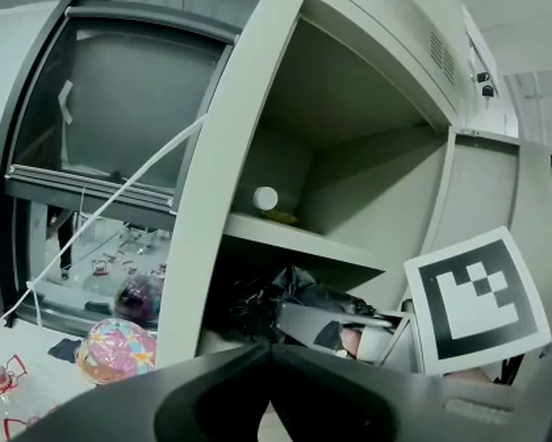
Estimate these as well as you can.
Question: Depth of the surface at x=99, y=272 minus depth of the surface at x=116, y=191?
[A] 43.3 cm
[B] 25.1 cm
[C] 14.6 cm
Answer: [A] 43.3 cm

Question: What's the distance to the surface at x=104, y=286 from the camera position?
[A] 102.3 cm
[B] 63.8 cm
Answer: [A] 102.3 cm

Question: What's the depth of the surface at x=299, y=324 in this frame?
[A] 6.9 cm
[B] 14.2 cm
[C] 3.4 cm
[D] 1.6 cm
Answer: [B] 14.2 cm

